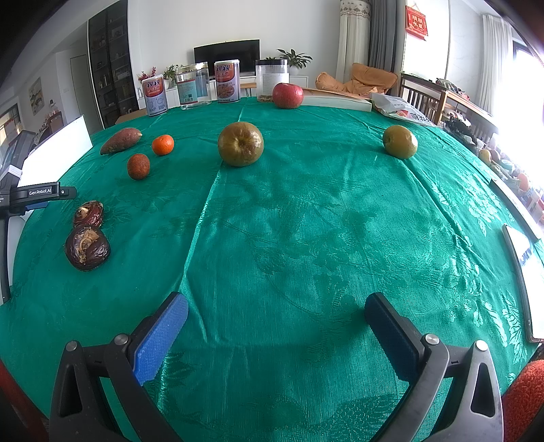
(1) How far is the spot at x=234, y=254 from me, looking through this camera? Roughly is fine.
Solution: Looks like 14 centimeters.
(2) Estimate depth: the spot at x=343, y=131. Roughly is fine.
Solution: Looks like 30 centimeters.
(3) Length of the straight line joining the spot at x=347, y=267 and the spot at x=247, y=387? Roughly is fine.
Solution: Roughly 9 centimeters in a straight line.
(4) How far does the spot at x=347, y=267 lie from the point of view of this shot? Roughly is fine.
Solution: The depth is 13 centimeters.
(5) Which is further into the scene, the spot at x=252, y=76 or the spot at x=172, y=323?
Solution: The spot at x=252, y=76 is the more distant one.
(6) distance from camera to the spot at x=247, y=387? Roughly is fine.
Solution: 8 centimeters.
